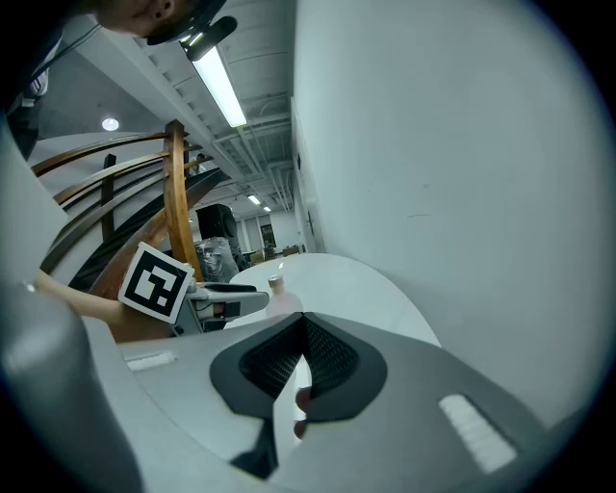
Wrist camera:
<question>Which is nearer in depth, pixel (320, 140) or the bottle near (278, 288)?</question>
<answer>bottle near (278, 288)</answer>
<question>Does pixel (294, 227) sit beyond the 720 cm mark from the camera? True or false?</question>
<answer>False.</answer>
<question>Distance of pixel (206, 209) from the lens? Give it in centimetres. Round it. Digits only.</question>
<answer>215</answer>
<question>Estimate how far from the lens pixel (340, 207) is. Give it in centimetres. Round it. Digits only.</question>
<answer>66</answer>
<question>the camera and pixel (403, 199) less than 50 cm apart? True or false?</question>
<answer>True.</answer>
<question>How far away from the viewer does pixel (277, 168) sit? Give it in centimetres. Round it. Digits only.</question>
<answer>252</answer>
<question>How far does the camera sit from pixel (318, 205)? Give it in centimetres. Round it. Digits only.</question>
<answer>109</answer>
